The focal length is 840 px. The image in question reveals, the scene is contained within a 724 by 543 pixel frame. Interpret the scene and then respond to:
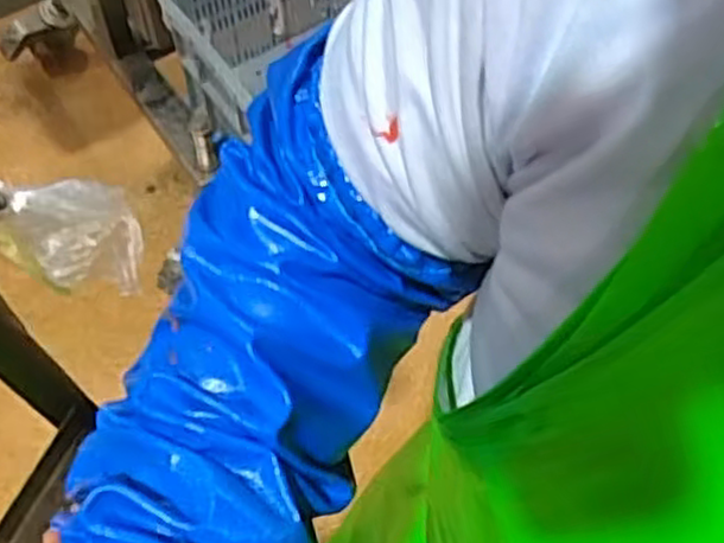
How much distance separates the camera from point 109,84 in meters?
1.690

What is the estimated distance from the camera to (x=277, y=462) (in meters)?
0.328

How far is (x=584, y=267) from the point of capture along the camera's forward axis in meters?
0.216

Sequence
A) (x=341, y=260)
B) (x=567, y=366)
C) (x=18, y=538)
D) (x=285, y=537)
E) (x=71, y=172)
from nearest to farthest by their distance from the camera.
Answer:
(x=567, y=366)
(x=285, y=537)
(x=341, y=260)
(x=18, y=538)
(x=71, y=172)

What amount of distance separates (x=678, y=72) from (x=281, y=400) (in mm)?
206

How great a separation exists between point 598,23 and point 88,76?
1.641 m

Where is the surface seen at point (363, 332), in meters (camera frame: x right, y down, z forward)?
(0.001, 0.025, 0.356)

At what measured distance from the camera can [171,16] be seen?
1.225 meters

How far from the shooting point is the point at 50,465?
0.798 m

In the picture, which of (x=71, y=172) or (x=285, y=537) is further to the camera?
(x=71, y=172)

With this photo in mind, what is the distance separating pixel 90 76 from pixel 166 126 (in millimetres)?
426

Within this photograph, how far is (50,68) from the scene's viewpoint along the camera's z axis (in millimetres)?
1747

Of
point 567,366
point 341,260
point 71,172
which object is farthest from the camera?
point 71,172

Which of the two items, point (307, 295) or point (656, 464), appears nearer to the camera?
point (656, 464)

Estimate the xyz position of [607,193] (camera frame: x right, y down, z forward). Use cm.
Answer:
(6.0, -1.9, 20.1)

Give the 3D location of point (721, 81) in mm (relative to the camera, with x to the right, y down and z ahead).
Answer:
(76, -40, 170)

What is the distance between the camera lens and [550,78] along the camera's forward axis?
0.204 metres

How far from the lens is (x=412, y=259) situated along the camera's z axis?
33.0 centimetres

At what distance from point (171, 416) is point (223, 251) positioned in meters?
0.071

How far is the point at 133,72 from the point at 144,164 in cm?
31.1

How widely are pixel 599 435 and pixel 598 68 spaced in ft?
0.313

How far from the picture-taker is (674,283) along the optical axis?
0.603 feet

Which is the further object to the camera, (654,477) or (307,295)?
(307,295)
